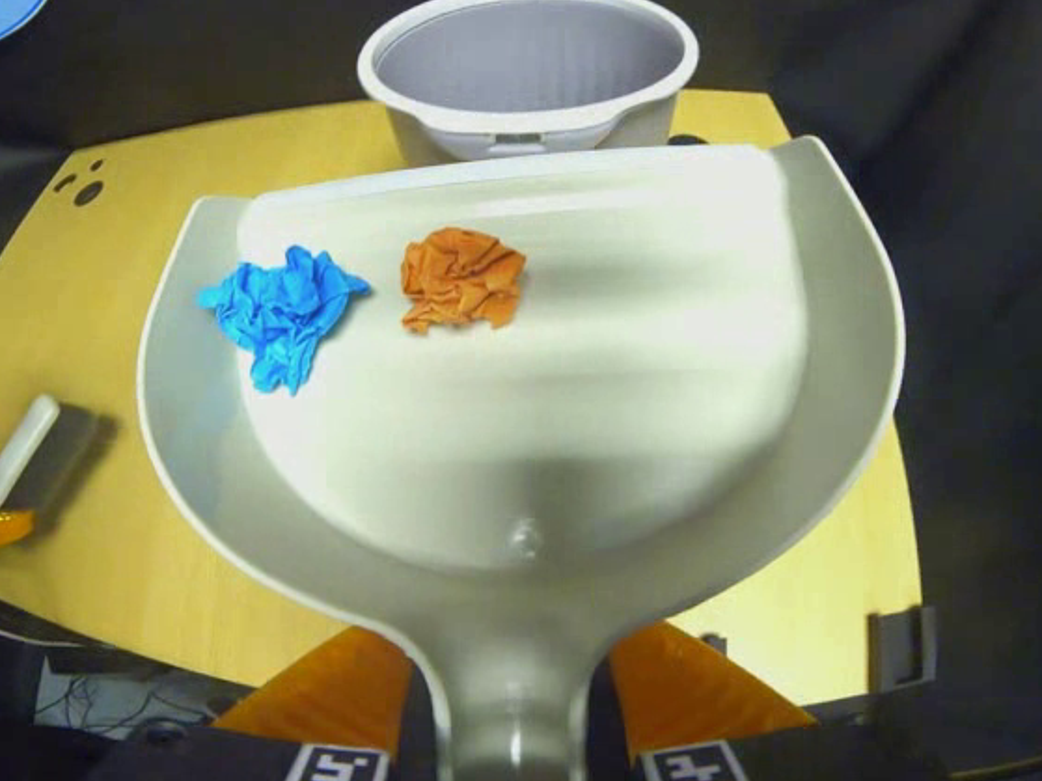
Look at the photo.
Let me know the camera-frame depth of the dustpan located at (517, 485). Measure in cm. 15.0 cm
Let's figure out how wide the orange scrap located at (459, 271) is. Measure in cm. 3.4 cm
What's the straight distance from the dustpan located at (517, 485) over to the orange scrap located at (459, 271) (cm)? 7.0 cm
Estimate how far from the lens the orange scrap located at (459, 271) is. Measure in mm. 171 mm
